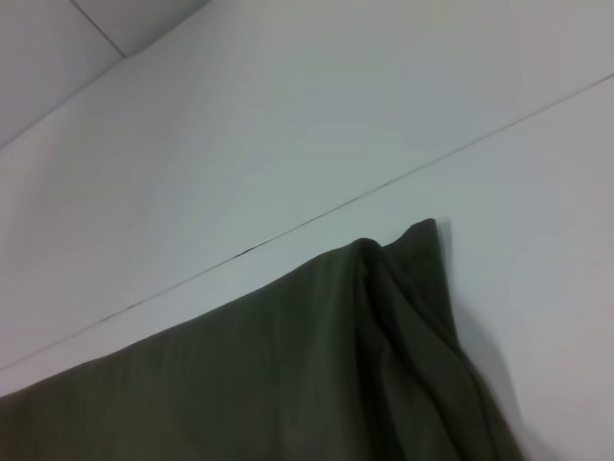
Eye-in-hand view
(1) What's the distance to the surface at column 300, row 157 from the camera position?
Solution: 0.453 metres
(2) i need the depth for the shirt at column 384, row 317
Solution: 0.270 metres
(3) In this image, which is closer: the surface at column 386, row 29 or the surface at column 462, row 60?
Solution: the surface at column 462, row 60
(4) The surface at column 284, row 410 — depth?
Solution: 0.279 metres
